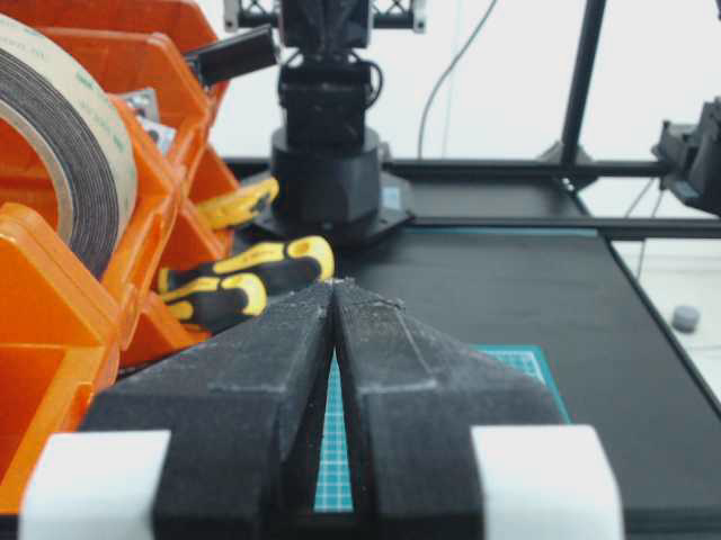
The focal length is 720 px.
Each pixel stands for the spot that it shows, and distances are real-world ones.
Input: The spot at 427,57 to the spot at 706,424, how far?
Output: Approximately 134.3cm
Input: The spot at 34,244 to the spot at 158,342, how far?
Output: Approximately 14.4cm
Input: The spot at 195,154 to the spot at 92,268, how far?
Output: Approximately 12.4cm
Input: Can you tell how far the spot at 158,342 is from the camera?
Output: Approximately 33.4cm
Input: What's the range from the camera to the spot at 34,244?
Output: Approximately 19.6cm
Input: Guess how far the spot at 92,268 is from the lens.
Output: Approximately 25.1cm
